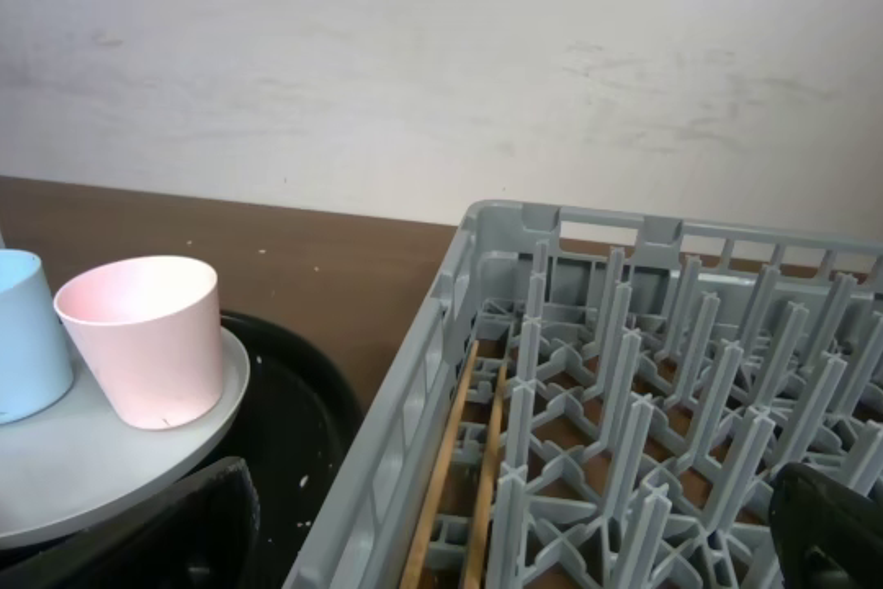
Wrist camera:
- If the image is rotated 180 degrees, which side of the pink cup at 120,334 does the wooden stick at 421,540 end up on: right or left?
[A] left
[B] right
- [A]
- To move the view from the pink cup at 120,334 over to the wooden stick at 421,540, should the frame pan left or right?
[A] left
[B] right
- [B]
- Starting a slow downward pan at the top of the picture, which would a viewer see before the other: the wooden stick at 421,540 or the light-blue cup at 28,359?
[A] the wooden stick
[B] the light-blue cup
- [B]
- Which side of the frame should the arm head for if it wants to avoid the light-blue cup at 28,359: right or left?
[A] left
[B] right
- [B]
